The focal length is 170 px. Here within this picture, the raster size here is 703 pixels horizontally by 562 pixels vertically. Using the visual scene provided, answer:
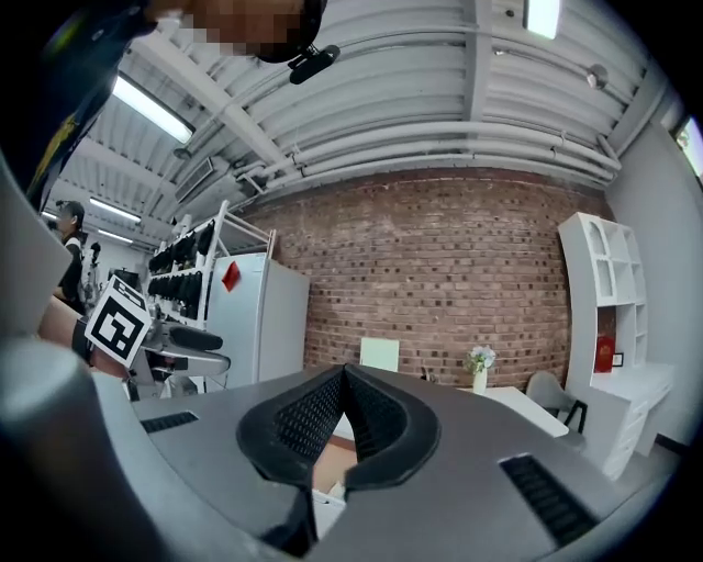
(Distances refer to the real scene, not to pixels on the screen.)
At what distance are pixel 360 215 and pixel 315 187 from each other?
0.678 metres

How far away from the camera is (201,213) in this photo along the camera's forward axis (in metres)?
2.010

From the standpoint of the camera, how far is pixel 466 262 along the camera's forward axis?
1.052 m

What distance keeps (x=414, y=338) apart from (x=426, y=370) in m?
0.232

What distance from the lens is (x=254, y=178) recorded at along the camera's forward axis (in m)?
1.489

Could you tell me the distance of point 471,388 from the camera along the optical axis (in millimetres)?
859

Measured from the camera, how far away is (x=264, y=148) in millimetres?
1256

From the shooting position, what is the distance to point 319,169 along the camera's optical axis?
4.439ft

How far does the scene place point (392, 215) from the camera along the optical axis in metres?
1.295

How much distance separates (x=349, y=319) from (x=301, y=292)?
0.421 meters

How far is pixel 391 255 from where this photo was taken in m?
1.237

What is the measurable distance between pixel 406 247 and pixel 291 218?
3.916 ft

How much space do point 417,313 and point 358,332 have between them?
1.480 ft

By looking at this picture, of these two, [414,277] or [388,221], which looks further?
[388,221]

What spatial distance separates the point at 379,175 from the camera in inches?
55.60

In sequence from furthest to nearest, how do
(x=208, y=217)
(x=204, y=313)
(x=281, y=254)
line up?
(x=208, y=217), (x=281, y=254), (x=204, y=313)

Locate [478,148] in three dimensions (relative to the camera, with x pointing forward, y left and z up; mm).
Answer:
(922, -1019, 1045)

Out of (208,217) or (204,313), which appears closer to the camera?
(204,313)

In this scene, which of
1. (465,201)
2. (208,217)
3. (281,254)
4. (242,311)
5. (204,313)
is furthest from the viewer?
(208,217)

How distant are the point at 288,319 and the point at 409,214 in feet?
3.980

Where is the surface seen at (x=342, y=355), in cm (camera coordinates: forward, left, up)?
(121.0, 6.5, -58.2)

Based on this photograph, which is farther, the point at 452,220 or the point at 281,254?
the point at 281,254

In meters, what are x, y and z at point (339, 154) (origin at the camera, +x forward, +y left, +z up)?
(1.371, 0.102, 1.201)
